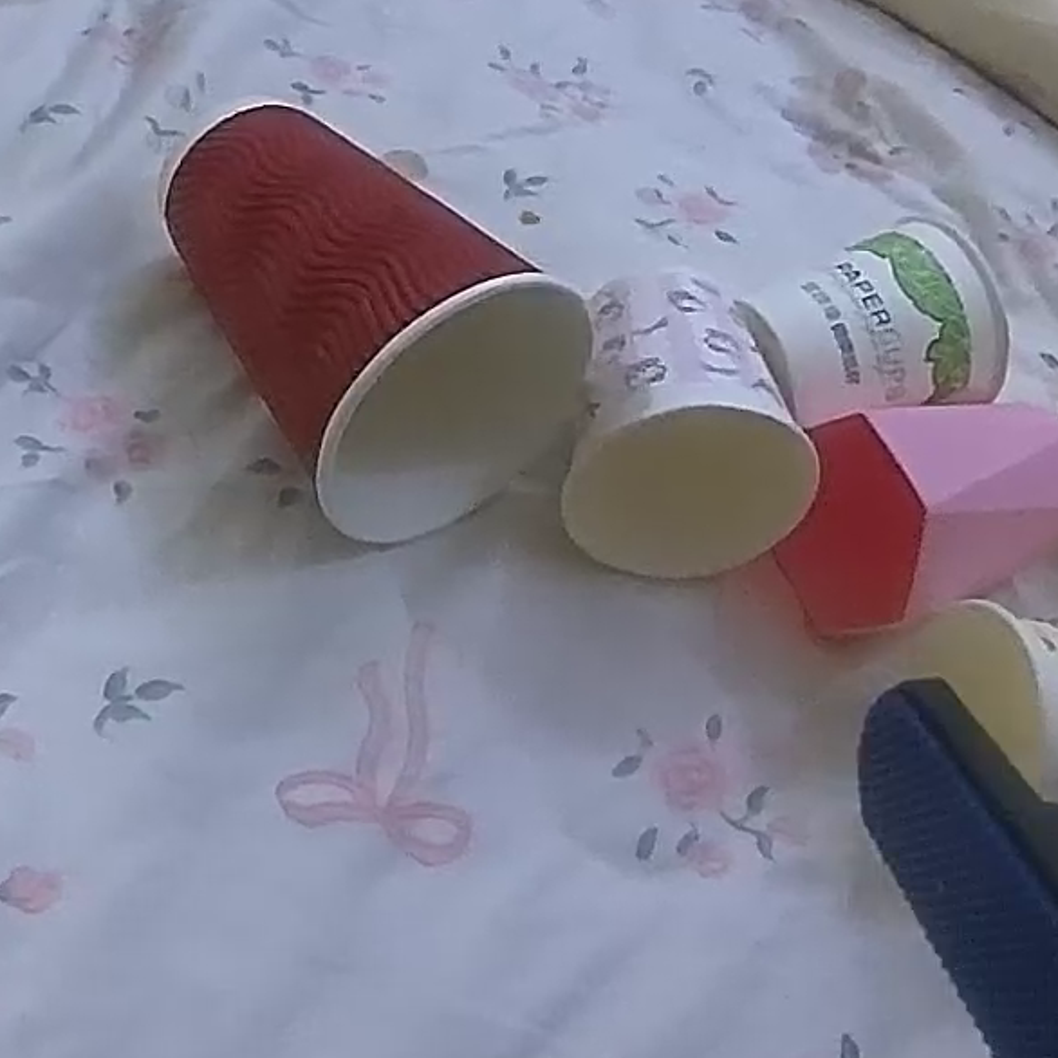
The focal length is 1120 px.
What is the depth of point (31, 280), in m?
0.331
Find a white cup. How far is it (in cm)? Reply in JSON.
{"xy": [696, 464], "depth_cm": 28.5}
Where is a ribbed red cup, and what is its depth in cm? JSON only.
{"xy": [334, 277], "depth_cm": 27.6}
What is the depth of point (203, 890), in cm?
22.9
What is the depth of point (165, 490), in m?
0.305
